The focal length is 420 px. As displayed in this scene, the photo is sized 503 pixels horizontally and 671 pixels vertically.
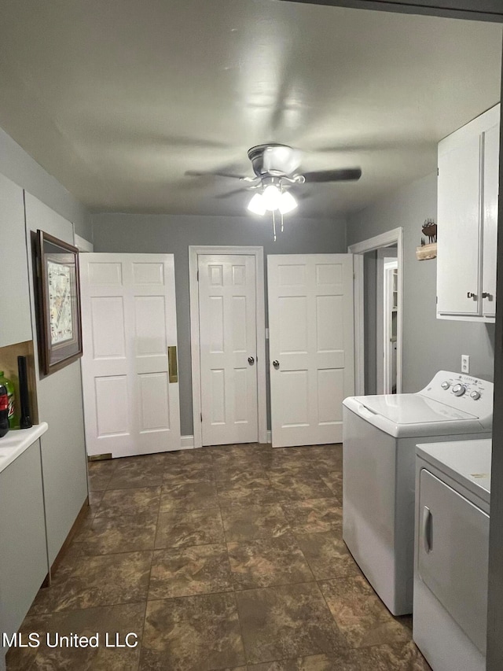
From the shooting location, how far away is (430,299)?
114 inches

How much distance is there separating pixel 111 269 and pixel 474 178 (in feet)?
9.99

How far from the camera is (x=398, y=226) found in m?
3.29

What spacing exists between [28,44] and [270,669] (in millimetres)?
2514

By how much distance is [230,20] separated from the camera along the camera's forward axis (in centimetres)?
131

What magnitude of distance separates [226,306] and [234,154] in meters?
1.99

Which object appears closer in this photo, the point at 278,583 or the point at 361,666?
the point at 361,666

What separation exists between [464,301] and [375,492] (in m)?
1.05

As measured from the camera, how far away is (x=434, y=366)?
2.85 m

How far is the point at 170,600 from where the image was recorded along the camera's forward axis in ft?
6.89

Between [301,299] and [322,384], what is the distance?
91cm

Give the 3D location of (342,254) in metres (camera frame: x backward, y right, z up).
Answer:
(-4.25, 0.93, 0.83)

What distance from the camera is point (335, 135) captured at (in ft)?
7.25

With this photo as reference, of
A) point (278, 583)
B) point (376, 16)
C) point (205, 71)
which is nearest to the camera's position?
point (376, 16)

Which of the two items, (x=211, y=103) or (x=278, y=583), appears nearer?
(x=211, y=103)

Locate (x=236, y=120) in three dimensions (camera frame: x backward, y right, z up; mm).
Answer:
(-2004, -74, 1033)

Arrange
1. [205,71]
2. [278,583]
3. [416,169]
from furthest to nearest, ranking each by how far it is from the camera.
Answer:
[416,169]
[278,583]
[205,71]

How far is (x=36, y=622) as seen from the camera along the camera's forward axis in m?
1.98

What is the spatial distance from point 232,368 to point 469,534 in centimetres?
308

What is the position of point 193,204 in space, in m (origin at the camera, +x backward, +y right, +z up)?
(-3.69, -0.51, 1.16)

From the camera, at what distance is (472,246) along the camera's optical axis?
2.01 metres

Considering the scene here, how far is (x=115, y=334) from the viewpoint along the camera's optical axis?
156 inches

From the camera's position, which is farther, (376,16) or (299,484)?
(299,484)
